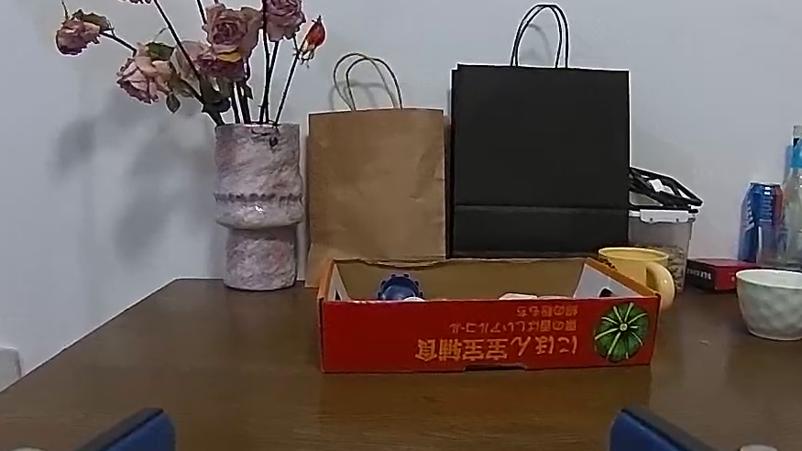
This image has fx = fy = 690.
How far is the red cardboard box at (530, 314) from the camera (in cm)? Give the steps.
True size ≈ 32.7 cm
Opposite edges: (319, 316), (658, 313)
Apparent size = √((658 − 319)² + (316 − 313)²) = 339 px
Depth = focal length × true size / apparent size = 690 × 32.7 / 339 = 66.6 cm
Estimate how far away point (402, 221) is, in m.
0.988
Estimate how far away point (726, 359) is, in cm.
64.8
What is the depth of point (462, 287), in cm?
85.3
